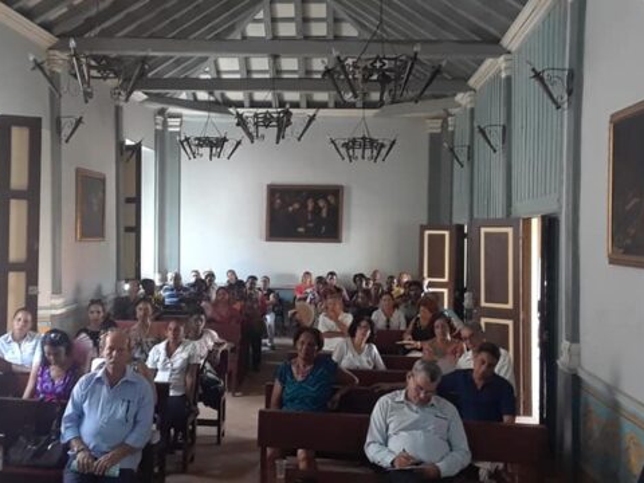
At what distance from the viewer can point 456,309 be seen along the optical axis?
478 inches

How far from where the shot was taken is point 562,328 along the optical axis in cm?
656

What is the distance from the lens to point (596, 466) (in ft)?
18.8

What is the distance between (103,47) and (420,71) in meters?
5.45

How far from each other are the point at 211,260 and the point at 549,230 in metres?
9.42

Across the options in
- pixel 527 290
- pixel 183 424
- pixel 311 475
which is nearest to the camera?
pixel 311 475

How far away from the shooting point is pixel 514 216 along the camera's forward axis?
913cm

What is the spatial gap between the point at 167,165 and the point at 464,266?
6379 mm

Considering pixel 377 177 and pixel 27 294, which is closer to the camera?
pixel 27 294

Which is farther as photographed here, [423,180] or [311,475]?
[423,180]

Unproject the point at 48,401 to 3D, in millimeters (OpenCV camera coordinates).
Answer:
(-1791, 1053, 4767)

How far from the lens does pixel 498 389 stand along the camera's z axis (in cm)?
516

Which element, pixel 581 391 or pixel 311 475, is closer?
pixel 311 475

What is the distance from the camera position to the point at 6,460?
4.48 meters

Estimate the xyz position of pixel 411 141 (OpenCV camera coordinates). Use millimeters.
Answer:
(1840, -2070, 15523)

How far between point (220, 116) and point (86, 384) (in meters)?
11.6

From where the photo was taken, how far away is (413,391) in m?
4.46

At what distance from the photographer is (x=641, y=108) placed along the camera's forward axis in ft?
15.8

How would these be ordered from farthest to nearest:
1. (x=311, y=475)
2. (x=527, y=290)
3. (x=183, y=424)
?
(x=527, y=290)
(x=183, y=424)
(x=311, y=475)

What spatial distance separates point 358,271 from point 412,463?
1118 centimetres

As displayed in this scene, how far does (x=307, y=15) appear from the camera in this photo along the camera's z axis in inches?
472

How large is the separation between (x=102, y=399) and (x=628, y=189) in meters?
3.64

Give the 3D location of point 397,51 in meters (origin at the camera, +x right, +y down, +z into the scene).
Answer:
(0.97, -2.44, 9.62)
